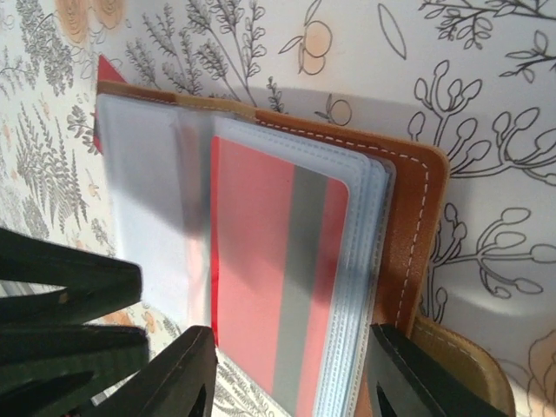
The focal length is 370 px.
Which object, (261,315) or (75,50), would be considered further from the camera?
(75,50)

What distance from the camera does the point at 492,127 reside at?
75mm

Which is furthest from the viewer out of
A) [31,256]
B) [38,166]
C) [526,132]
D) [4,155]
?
[4,155]

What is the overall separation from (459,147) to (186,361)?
7.3cm

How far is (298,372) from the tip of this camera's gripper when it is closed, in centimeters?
2.4

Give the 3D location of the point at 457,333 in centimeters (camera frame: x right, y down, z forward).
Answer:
(4.5, 3.1, 9.1)

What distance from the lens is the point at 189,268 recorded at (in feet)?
0.471

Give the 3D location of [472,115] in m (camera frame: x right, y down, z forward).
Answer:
(0.041, -0.020, 0.078)

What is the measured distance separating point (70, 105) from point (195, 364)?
20.5 centimetres

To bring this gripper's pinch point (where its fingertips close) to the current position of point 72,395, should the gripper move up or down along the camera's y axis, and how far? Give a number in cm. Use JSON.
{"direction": "down", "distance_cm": 1.8}

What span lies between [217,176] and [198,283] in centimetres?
4.7

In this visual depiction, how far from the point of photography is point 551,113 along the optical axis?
6.8cm

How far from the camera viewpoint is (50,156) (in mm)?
275

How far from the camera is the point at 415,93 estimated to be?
0.278 feet

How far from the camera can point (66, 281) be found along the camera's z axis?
0.117m

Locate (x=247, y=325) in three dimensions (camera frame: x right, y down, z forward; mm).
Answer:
(-10, 40, 127)

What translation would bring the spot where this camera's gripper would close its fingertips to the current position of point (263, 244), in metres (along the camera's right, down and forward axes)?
(-0.009, -0.024, 0.017)

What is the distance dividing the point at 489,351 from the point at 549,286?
2.2 cm

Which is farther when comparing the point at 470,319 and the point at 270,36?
the point at 270,36

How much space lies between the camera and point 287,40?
10.6 centimetres

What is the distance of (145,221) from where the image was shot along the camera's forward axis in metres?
0.154

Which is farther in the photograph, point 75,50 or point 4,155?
point 4,155

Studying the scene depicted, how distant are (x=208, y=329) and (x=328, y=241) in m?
0.036

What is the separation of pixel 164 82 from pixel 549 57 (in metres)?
0.131

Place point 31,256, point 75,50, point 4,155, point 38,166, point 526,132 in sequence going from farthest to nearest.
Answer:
point 4,155 → point 38,166 → point 75,50 → point 31,256 → point 526,132

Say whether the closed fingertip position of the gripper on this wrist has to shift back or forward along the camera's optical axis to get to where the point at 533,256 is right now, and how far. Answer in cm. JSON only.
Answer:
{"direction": "back", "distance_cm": 1.9}

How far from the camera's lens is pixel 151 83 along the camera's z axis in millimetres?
160
